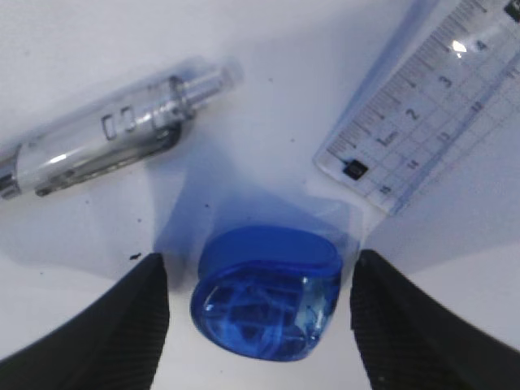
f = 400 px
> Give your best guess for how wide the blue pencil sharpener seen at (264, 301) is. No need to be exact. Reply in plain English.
About 4 centimetres, judging by the image.
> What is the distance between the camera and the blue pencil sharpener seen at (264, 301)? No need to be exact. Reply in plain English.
Around 11 centimetres.
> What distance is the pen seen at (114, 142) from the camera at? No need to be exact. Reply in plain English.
The pen seen at (114, 142) sits about 9 centimetres away.
